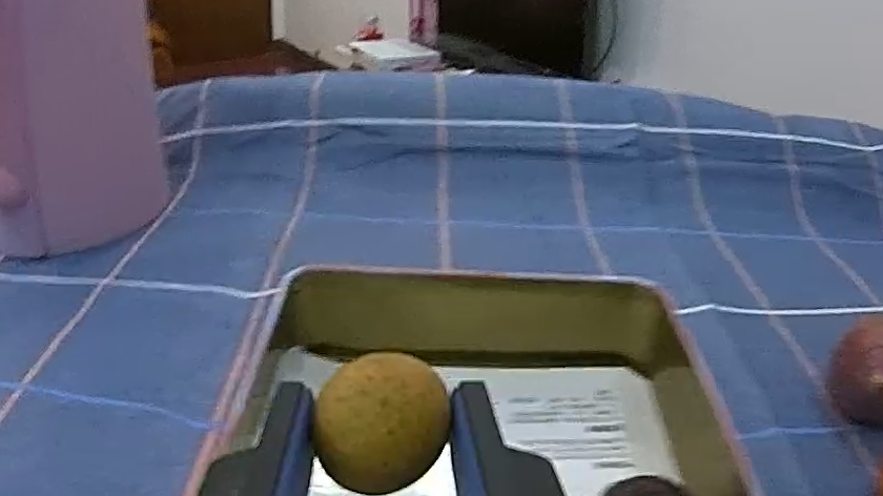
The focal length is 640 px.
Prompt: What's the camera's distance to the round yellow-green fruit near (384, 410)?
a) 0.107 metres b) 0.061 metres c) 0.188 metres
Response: a

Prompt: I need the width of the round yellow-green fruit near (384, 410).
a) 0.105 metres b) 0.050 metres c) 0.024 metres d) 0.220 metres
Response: c

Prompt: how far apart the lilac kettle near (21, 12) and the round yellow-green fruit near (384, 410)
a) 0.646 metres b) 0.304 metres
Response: b

